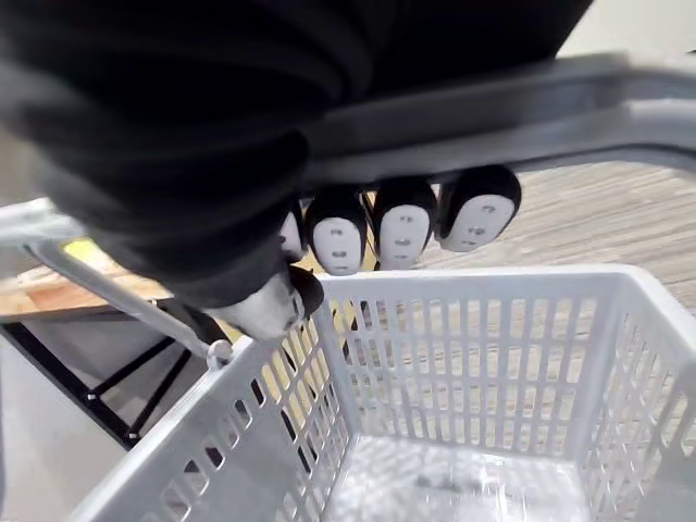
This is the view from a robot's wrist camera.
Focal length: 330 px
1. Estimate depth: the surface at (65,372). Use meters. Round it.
About 0.88 m.
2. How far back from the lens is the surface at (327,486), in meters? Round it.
About 0.31 m.
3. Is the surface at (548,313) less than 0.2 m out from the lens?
No.
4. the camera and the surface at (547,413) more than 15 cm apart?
Yes.
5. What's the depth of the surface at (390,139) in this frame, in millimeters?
About 66 mm.
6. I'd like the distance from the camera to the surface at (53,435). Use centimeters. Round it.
About 84 cm.
